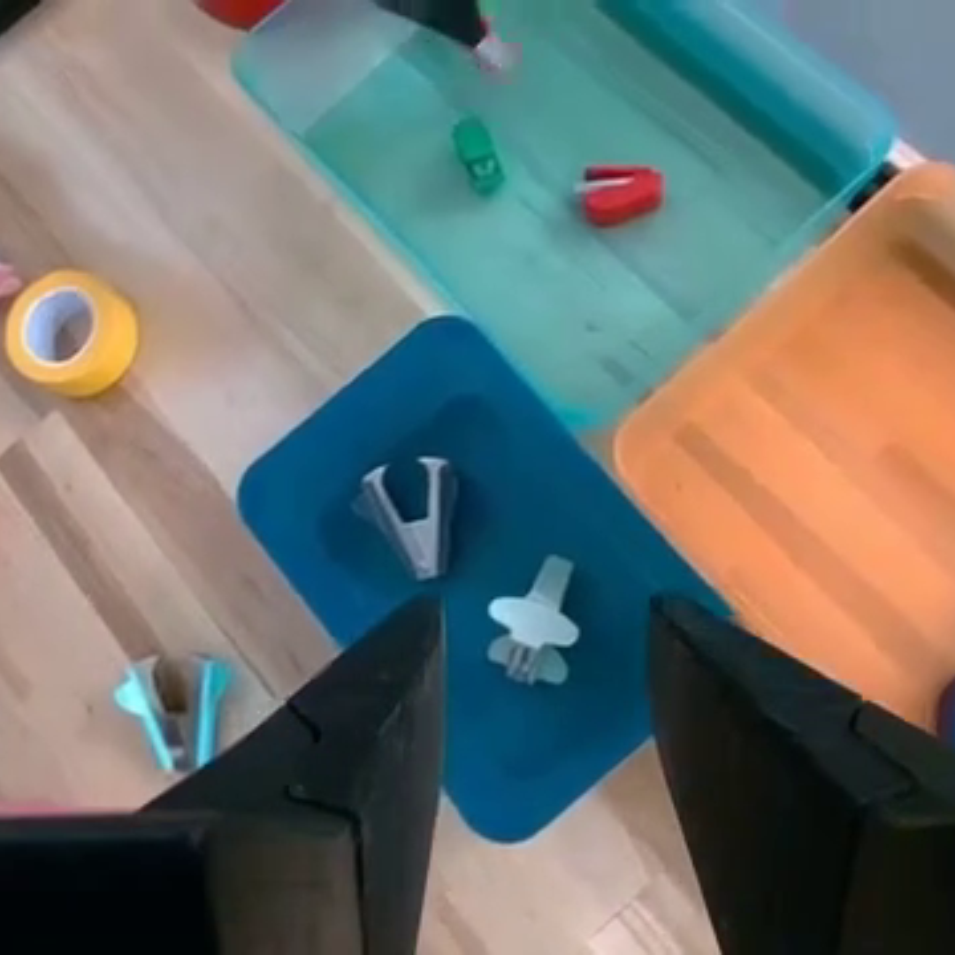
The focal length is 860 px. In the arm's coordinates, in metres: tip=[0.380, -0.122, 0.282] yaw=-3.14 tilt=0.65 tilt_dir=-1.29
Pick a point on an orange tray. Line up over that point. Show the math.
Orange tray: at (945, 433)
Going straight down, the gripper lands at: (630, 684)
Gap right in the picture ≈ 0.145 m
Gap up in the picture ≈ 0.109 m
Picture right, in the arm's axes = (cos(yaw), sin(yaw)) = (cos(-3.14), sin(-3.14)) = (-1.000, -0.002)
Picture up, in the arm's axes = (-sin(yaw), cos(yaw)) = (0.002, -1.000)
Move = gap right * picture right + gap up * picture up = 0.145 * (-1.000, -0.002) + 0.109 * (0.002, -1.000) = (-0.145, -0.109) m
Goal = tip + move = (0.380, -0.122) + (-0.145, -0.109) = (0.235, -0.231) m
Distance to move = sqrt((-0.145)^2 + (-0.109)^2) = 0.181 m
Lined up before the move (within 0.02 m)? 0.181 >= 0.02, so no
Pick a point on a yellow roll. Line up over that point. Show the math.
Yellow roll: at (67, 303)
Going straight down, the gripper lands at: (630, 684)
Gap right in the picture ≈ -0.284 m
Gap up in the picture ≈ 0.195 m
Picture right, in the arm's axes = (cos(yaw), sin(yaw)) = (cos(-3.14), sin(-3.14)) = (-1.000, -0.002)
Picture up, in the arm's axes = (-sin(yaw), cos(yaw)) = (0.002, -1.000)
Move = gap right * picture right + gap up * picture up = -0.284 * (-1.000, -0.002) + 0.195 * (0.002, -1.000) = (0.284, -0.194) m
Goal = tip + move = (0.380, -0.122) + (0.284, -0.194) = (0.664, -0.316) m
Distance to move = sqrt(0.284^2 + (-0.194)^2) = 0.344 m
Lined up before the move (within 0.02 m)? 0.344 >= 0.02, so no
